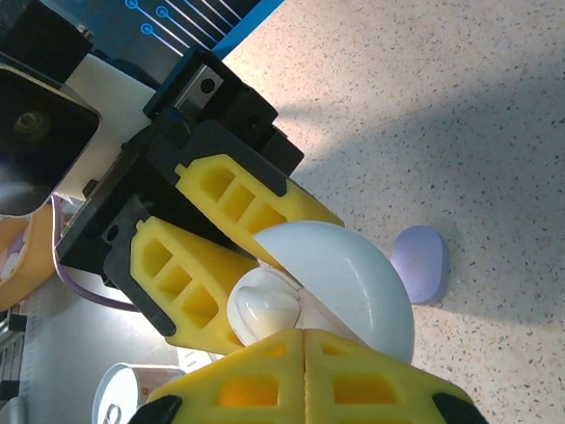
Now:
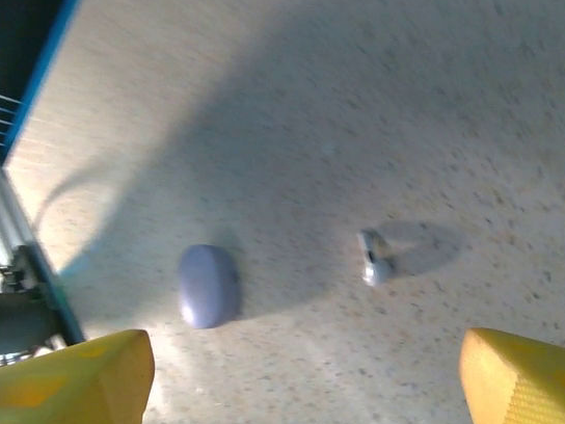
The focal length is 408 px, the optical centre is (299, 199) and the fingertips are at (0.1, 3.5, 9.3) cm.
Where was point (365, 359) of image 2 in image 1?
out of view
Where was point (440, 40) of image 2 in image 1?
out of view
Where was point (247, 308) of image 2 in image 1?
[449, 300]
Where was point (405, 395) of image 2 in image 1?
out of view
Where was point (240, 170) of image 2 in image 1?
[485, 175]
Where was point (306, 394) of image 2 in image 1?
[490, 401]
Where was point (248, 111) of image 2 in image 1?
[516, 124]
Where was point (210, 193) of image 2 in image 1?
[441, 182]
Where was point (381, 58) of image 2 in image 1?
out of view
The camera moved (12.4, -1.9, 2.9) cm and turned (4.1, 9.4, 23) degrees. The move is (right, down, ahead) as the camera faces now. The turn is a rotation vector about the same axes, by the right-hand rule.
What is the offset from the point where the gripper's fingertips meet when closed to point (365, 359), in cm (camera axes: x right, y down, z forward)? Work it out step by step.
Match in image 1: out of view, so can't triangulate
Estimated depth ≈ 23.2 cm
Right of the camera = (x − centre x) × depth / focal length = (365 − 299) × 23.2 / 408 = 3.8 cm
Down from the camera = (y − centre y) × depth / focal length = (359 − 199) × 23.2 / 408 = 9.1 cm
Offset = (right, down, depth) − fingertips = (3.8, 9.1, 23.2) − (0.1, 3.5, 9.3) = (3.7, 5.6, 13.9) cm
Between the fingers? no
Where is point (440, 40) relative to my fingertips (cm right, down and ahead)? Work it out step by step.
Match in image 1: out of view, so can't triangulate
Estimated depth ≈ 23.7 cm
Right of the camera ≈ 8.3 cm
Down from the camera ≈ -9.4 cm
Offset = (right, down, depth) − fingertips = (8.3, -9.4, 23.7) − (0.1, 3.5, 9.3) = (8.2, -12.9, 14.4) cm
Between the fingers? no
